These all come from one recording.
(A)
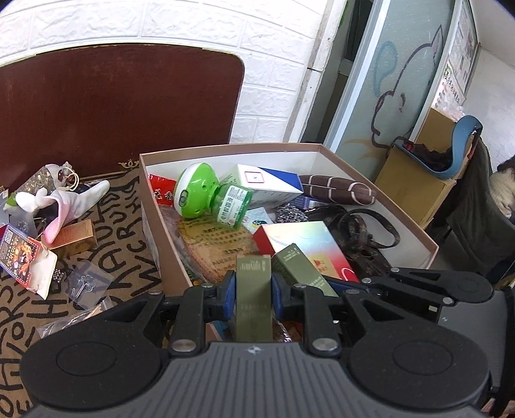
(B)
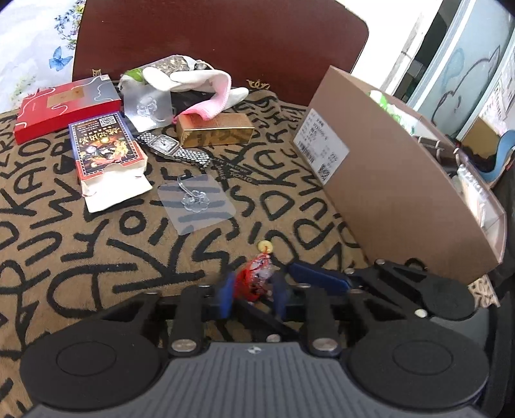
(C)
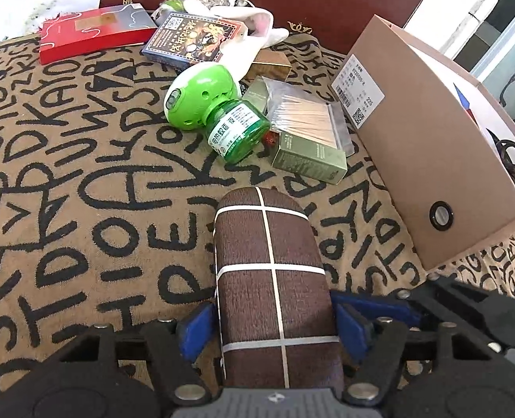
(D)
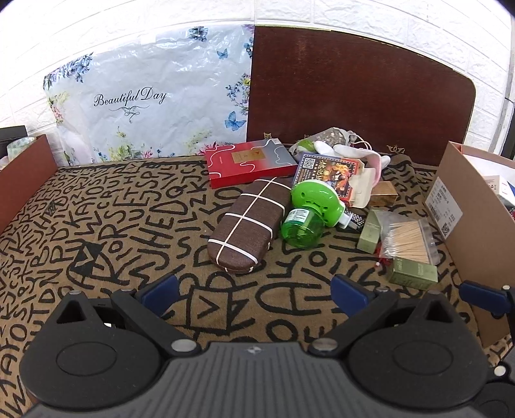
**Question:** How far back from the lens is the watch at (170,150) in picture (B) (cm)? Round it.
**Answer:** Measured from the camera, the watch at (170,150) in picture (B) is 22 centimetres away.

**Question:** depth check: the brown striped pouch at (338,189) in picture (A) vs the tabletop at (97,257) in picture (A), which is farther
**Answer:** As for the brown striped pouch at (338,189) in picture (A) and the tabletop at (97,257) in picture (A), the farther away is the brown striped pouch.

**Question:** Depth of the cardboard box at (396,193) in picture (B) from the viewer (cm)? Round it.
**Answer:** Seen from the camera, the cardboard box at (396,193) in picture (B) lies at a depth of 19 centimetres.

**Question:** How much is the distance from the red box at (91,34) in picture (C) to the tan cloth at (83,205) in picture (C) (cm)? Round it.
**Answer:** Measured point to point, the red box at (91,34) in picture (C) and the tan cloth at (83,205) in picture (C) are 22 centimetres apart.

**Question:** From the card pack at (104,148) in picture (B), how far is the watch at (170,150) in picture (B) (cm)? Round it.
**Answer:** The distance separating the card pack at (104,148) in picture (B) and the watch at (170,150) in picture (B) is roughly 7 centimetres.

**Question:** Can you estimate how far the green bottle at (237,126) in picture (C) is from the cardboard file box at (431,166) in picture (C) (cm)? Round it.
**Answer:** A string stretched from the cardboard file box at (431,166) in picture (C) to the green bottle at (237,126) in picture (C) would measure 17 centimetres.

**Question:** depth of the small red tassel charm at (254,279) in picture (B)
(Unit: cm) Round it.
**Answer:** In camera coordinates, the small red tassel charm at (254,279) in picture (B) has a depth of 15 centimetres.

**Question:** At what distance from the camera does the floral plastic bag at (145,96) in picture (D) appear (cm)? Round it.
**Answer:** The floral plastic bag at (145,96) in picture (D) appears at a camera distance of 38 centimetres.

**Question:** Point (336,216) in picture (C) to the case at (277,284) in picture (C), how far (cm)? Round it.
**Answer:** Taking depth into account, point (336,216) in picture (C) and the case at (277,284) in picture (C) are 11 centimetres apart.

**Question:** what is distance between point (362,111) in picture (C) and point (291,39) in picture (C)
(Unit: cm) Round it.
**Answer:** The distance from point (362,111) in picture (C) to point (291,39) in picture (C) is 20 centimetres.

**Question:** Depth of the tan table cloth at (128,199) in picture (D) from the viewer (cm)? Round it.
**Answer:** Seen from the camera, the tan table cloth at (128,199) in picture (D) lies at a depth of 35 centimetres.

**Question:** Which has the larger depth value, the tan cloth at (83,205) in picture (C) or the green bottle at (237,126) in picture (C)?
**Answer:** As for the tan cloth at (83,205) in picture (C) and the green bottle at (237,126) in picture (C), the farther away is the green bottle.

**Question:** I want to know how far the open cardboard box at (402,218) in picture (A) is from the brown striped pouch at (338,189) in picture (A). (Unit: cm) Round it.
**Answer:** The estimated distance from the brown striped pouch at (338,189) in picture (A) to the open cardboard box at (402,218) in picture (A) is 11 centimetres.

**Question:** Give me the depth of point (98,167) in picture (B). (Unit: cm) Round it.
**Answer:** Relative to the camera, point (98,167) in picture (B) sits at a depth of 17 centimetres.

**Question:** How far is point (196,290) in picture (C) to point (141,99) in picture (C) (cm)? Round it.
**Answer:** The direct distance between point (196,290) in picture (C) and point (141,99) in picture (C) works out to 18 centimetres.

